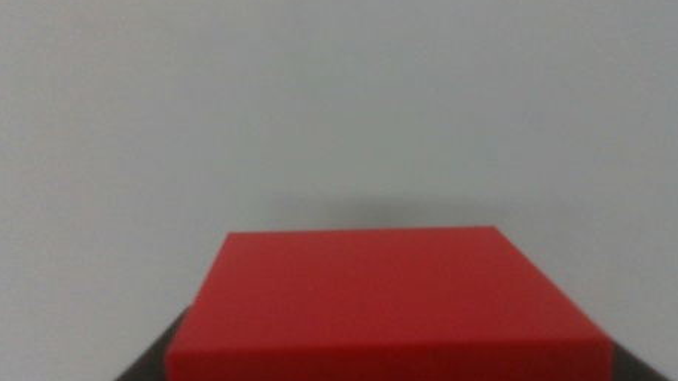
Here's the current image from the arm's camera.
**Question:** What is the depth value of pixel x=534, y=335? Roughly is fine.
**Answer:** About 10 centimeters.

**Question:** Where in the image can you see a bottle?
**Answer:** I don't see the bottle anywhere in the frame.

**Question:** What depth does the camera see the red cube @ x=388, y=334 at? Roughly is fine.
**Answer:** That's 9 centimeters.

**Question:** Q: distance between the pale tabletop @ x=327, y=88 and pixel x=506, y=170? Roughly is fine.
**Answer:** Best guess: 7 centimeters.

